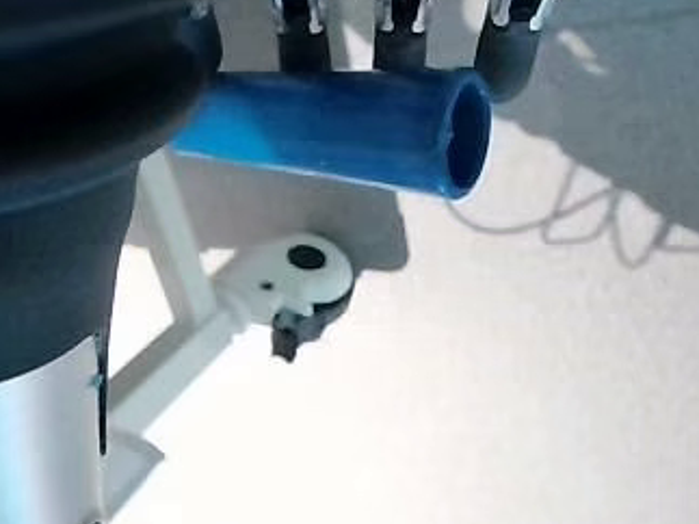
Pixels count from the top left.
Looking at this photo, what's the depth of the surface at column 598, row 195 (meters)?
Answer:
Roughly 0.611 meters.
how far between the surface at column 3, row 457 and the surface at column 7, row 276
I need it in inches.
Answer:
Roughly 1.1 inches.
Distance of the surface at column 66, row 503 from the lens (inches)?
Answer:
Roughly 3.8 inches.
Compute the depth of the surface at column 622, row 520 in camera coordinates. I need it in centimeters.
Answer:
Roughly 76.9 centimeters.
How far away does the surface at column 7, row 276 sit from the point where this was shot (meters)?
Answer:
Roughly 0.072 meters.
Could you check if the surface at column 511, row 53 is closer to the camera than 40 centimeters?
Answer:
Yep.
